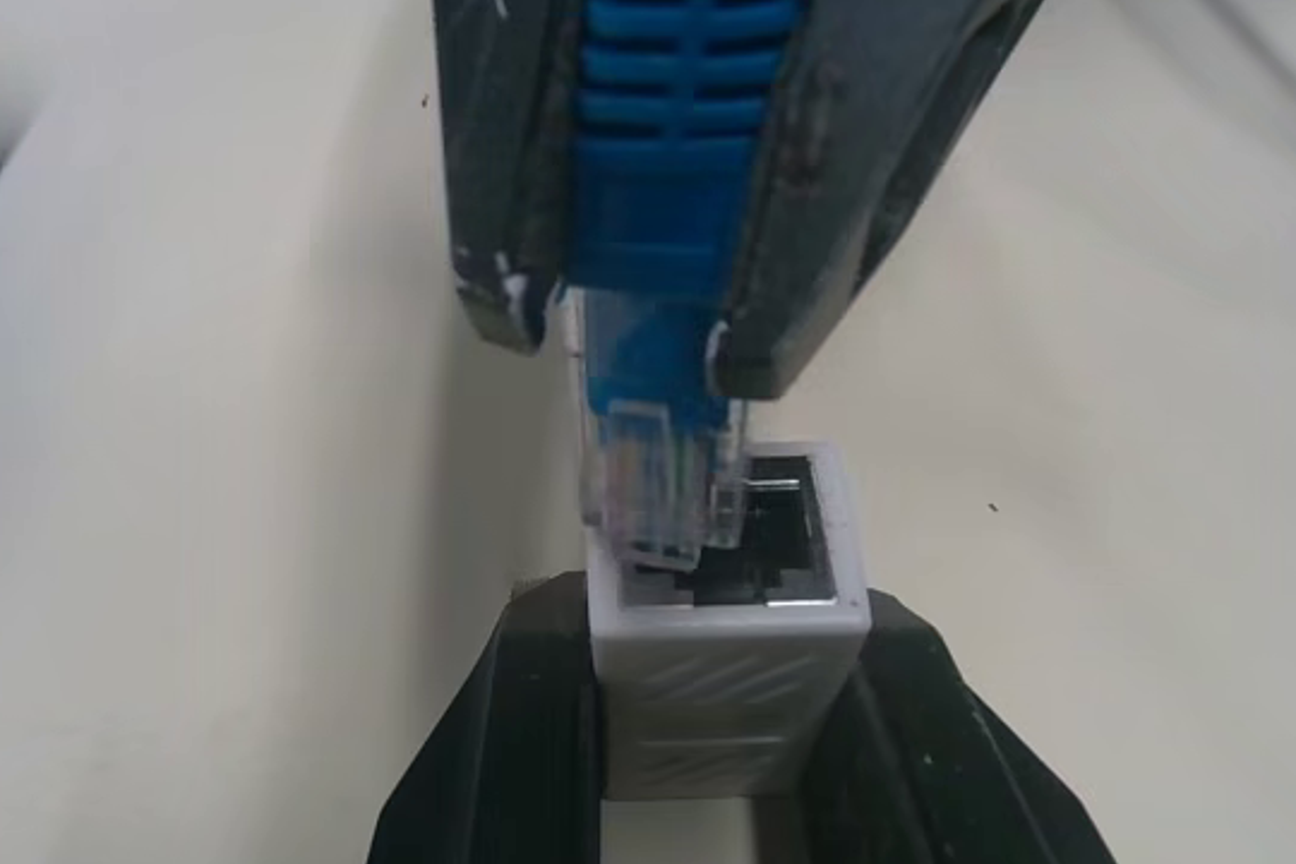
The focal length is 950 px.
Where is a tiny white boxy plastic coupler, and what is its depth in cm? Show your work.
Pixel: (718, 658)
Edge pixels: (592, 635), (869, 608)
Size in the image = sqrt((869 - 592)^2 + (635 - 608)^2) = 278 px
Physical size: about 2.1 cm
Distance = focal length * physical size / size in the image = 950 * 2.1 / 278 = 7.2 cm
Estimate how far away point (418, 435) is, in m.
0.13
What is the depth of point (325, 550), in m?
0.12
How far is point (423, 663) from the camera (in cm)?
10.7
